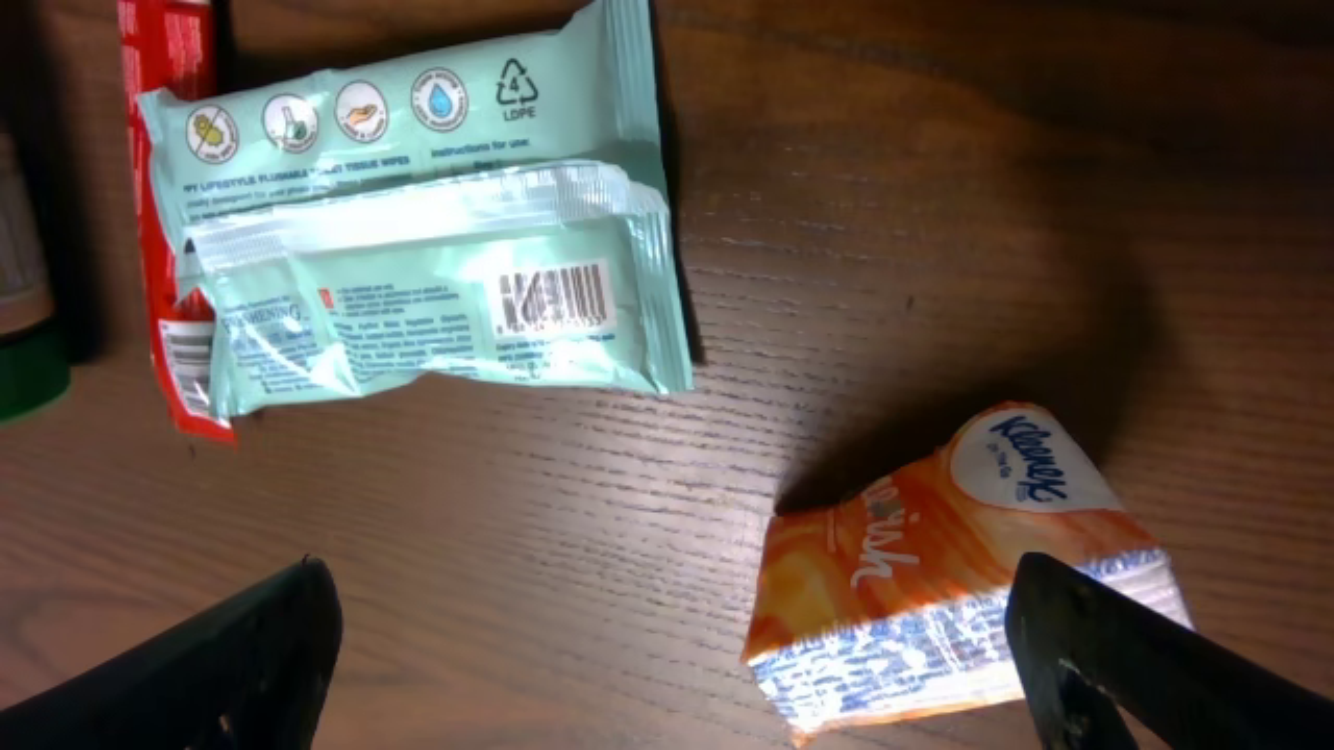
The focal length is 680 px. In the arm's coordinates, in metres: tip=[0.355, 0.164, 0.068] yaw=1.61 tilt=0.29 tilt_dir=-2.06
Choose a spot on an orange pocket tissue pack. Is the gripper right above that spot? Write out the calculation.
Orange pocket tissue pack: pixel (878, 648)
Where the gripper would land: (741, 425)
Error right in the picture ≈ 0.032 m
Error up in the picture ≈ -0.020 m
Picture right, in the arm's axes = (cos(yaw), sin(yaw)) = (cos(1.61), sin(1.61)) = (-0.039, 0.999)
Picture up, in the arm's axes = (-sin(yaw), cos(yaw)) = (-0.999, -0.039)
Move = error right * picture right + error up * picture up = 0.032 * (-0.039, 0.999) + (-0.020) * (-0.999, -0.039) = (0.019, 0.033) m
Goal = tip + move = (0.355, 0.164) + (0.019, 0.033) = (0.374, 0.197) m
Distance to move = sqrt(0.019^2 + 0.033^2) = 0.038 m
Lined up (within 0.02 m)? 0.038 >= 0.02, so no
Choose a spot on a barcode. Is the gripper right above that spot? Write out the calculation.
Barcode: pixel (549, 301)
Where the gripper would land: (741, 425)
Error right in the picture ≈ -0.043 m
Error up in the picture ≈ 0.032 m
Picture right, in the arm's axes = (cos(yaw), sin(yaw)) = (cos(1.61), sin(1.61)) = (-0.039, 0.999)
Picture up, in the arm's axes = (-sin(yaw), cos(yaw)) = (-0.999, -0.039)
Move = error right * picture right + error up * picture up = -0.043 * (-0.039, 0.999) + 0.032 * (-0.999, -0.039) = (-0.030, -0.044) m
Goal = tip + move = (0.355, 0.164) + (-0.030, -0.044) = (0.325, 0.120) m
Distance to move = sqrt((-0.030)^2 + (-0.044)^2) = 0.053 m
Lined up (within 0.02 m)? 0.053 >= 0.02, so no
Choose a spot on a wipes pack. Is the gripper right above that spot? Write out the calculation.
Wipes pack: pixel (492, 273)
Where the gripper would land: (741, 425)
Error right in the picture ≈ -0.056 m
Error up in the picture ≈ 0.038 m
Picture right, in the arm's axes = (cos(yaw), sin(yaw)) = (cos(1.61), sin(1.61)) = (-0.039, 0.999)
Picture up, in the arm's axes = (-sin(yaw), cos(yaw)) = (-0.999, -0.039)
Move = error right * picture right + error up * picture up = -0.056 * (-0.039, 0.999) + 0.038 * (-0.999, -0.039) = (-0.036, -0.057) m
Goal = tip + move = (0.355, 0.164) + (-0.036, -0.057) = (0.319, 0.107) m
Distance to move = sqrt((-0.036)^2 + (-0.057)^2) = 0.067 m
Lined up (within 0.02 m)? 0.067 >= 0.02, so no
